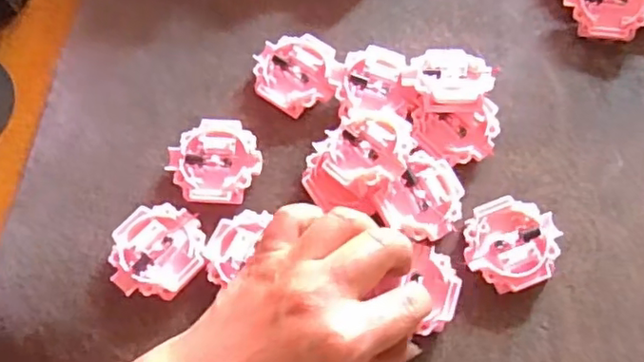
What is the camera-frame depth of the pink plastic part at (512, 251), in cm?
34.7
